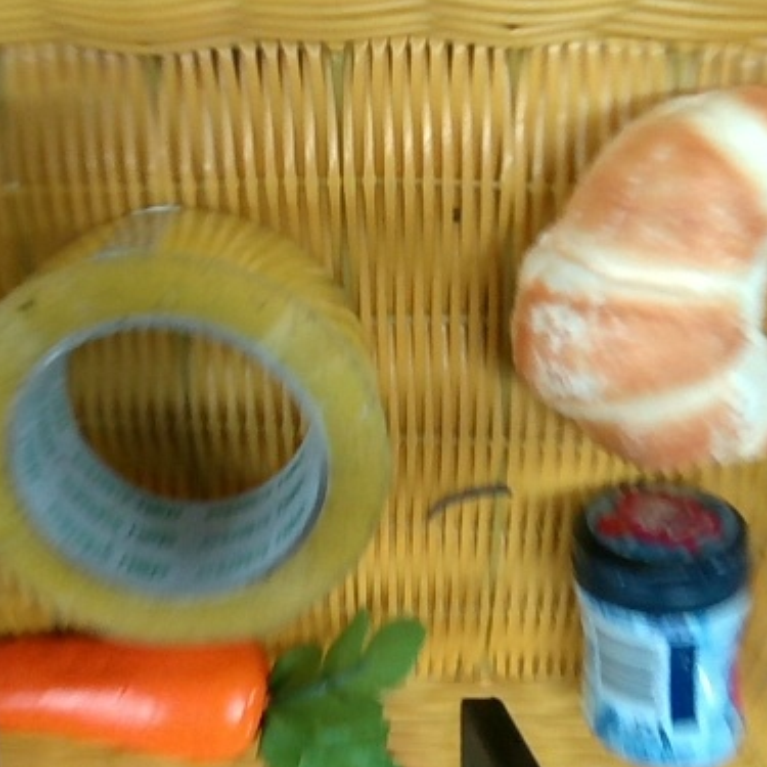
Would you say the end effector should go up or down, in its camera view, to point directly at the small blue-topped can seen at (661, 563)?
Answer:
up
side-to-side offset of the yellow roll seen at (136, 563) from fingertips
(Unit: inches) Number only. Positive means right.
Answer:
-1.2
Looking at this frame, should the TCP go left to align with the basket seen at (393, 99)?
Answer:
no
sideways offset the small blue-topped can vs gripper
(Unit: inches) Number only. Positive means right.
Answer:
4.6
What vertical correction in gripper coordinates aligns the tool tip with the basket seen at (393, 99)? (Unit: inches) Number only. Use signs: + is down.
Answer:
-5.4
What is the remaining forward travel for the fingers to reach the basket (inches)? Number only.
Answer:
1.9
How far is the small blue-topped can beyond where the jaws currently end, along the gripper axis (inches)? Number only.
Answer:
2.2
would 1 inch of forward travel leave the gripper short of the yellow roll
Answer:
yes
